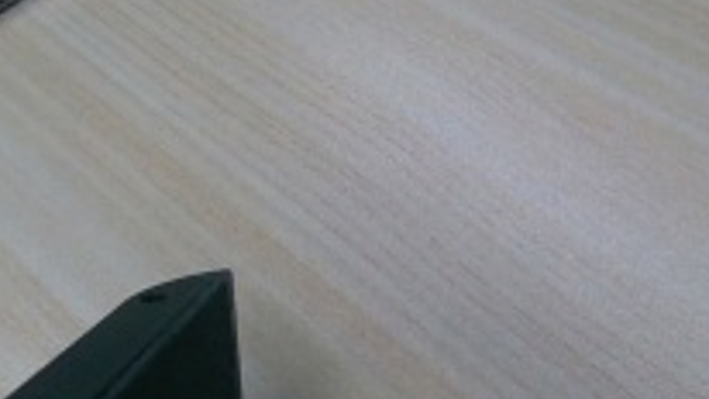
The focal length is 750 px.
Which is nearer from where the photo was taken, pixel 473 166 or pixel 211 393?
pixel 211 393

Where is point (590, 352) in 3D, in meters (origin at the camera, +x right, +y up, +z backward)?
(0.035, -0.023, -0.107)

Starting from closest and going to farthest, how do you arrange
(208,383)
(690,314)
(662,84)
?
(208,383) → (690,314) → (662,84)

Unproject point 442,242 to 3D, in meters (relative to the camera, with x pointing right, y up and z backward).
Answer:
(0.015, -0.007, -0.120)

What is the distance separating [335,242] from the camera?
0.123 m

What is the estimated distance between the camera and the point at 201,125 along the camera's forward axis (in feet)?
0.454

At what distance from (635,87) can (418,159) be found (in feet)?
0.139

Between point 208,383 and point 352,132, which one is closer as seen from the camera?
point 208,383

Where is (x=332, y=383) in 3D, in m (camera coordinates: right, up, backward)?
(-0.003, -0.027, -0.110)

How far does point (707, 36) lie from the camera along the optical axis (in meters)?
0.137

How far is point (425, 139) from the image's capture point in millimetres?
131

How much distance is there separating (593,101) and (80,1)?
3.96 inches

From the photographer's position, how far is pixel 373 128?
13.4cm

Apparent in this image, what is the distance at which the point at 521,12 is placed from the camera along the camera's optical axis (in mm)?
145

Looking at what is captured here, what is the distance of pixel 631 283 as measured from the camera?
11.2 centimetres

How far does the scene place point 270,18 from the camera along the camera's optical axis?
15.0 centimetres

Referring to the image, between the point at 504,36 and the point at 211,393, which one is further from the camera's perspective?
the point at 504,36

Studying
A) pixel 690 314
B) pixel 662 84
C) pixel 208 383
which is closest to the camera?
pixel 208 383

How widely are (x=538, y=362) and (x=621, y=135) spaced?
0.149 feet

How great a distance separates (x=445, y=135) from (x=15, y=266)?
7.2 cm

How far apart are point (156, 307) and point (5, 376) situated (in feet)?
0.160

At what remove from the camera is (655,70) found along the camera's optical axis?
0.134 metres

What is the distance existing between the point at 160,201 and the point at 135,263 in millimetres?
12
